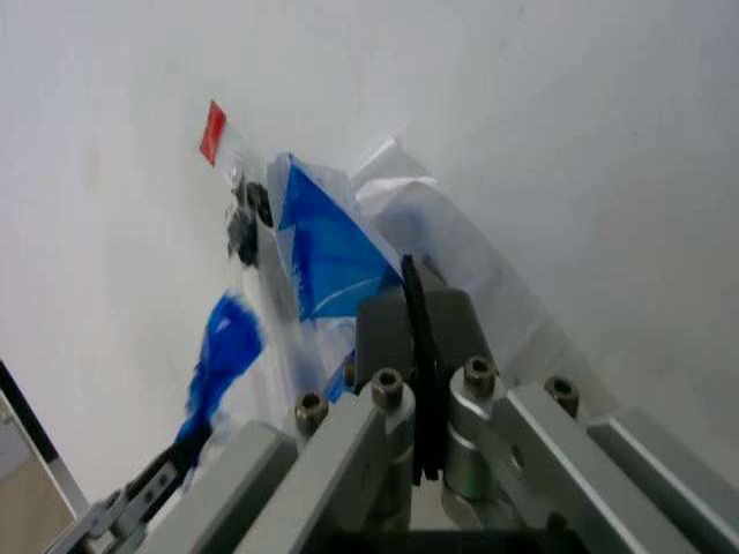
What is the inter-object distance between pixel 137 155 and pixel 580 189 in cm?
50.8

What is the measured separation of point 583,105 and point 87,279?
713 mm

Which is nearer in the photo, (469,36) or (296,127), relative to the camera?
(469,36)

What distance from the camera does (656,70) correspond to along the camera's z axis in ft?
0.764

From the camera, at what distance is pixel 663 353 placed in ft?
0.864

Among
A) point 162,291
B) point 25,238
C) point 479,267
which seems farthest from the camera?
point 25,238

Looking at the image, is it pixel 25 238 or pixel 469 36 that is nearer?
pixel 469 36

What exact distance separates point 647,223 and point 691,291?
1.73 inches

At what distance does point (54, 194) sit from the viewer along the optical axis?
0.603 metres

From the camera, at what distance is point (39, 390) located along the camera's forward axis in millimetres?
812

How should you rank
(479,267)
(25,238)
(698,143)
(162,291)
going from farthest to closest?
(25,238), (162,291), (479,267), (698,143)

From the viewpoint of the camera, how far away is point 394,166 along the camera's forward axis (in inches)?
12.93

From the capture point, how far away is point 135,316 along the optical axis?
0.574 meters

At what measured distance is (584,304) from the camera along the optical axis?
281 mm

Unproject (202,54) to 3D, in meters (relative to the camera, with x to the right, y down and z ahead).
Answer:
(-0.175, -0.182, 0.401)

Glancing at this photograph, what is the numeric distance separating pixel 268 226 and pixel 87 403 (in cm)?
60.9

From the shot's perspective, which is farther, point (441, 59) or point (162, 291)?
point (162, 291)

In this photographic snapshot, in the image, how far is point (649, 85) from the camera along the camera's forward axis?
0.774ft

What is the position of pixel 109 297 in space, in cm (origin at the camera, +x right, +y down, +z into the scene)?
(-41.1, 2.0, 59.7)

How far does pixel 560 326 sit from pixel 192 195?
16.28 inches

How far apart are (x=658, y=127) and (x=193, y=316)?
1.682ft

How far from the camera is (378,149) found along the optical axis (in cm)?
33.3

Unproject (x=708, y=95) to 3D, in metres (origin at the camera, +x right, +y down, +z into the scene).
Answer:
(0.207, -0.084, 0.224)
